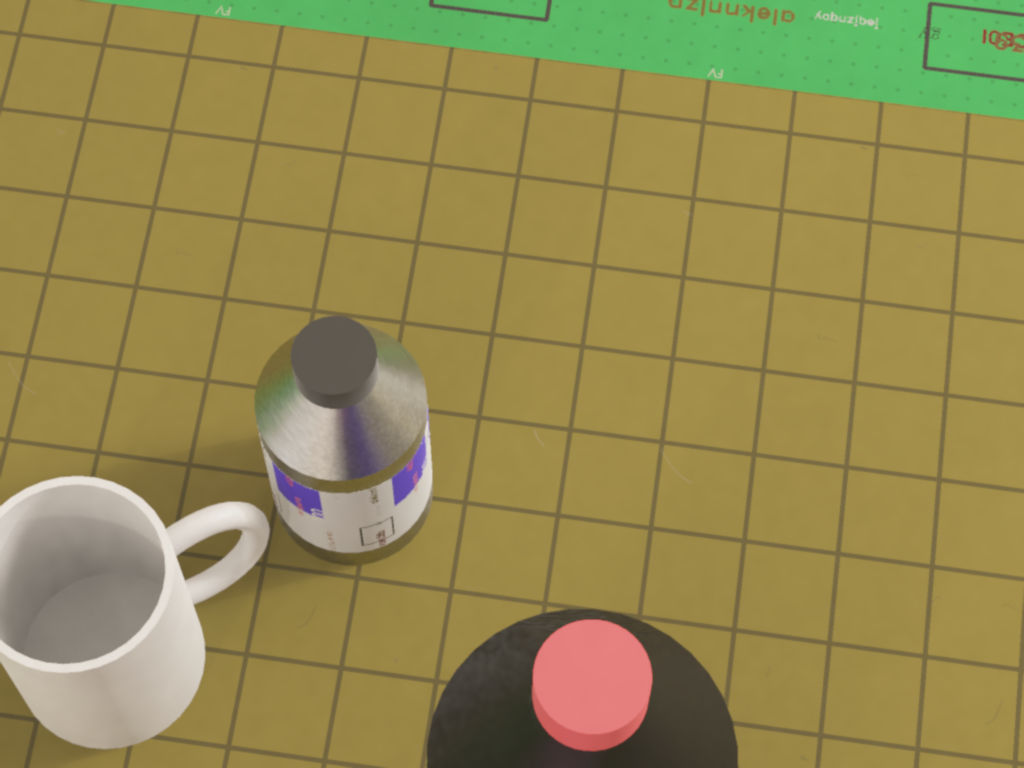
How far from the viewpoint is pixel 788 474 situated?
3.203 feet

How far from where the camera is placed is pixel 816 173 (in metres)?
1.03

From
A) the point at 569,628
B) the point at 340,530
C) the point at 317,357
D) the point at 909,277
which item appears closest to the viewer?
the point at 569,628

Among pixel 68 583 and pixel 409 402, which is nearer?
pixel 409 402

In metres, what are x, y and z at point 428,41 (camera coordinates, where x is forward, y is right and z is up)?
(1.801, -0.061, 0.251)

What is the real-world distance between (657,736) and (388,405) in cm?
25.3

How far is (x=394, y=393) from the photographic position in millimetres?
873

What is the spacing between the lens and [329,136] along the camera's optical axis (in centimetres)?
103.6

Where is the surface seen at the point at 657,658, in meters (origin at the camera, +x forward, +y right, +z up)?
(0.672, 0.040, -0.075)

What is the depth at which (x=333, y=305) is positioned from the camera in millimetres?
1005

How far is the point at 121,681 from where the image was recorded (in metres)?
0.86

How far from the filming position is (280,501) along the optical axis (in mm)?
932

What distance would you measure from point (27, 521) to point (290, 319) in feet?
0.54

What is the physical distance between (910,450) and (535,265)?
17.0 centimetres

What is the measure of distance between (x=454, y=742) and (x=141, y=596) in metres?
0.30

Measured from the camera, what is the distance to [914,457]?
97.9 centimetres

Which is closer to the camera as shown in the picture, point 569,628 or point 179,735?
point 569,628

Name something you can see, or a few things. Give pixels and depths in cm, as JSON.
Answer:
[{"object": "mug", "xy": [101, 598], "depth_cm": 95.0}]
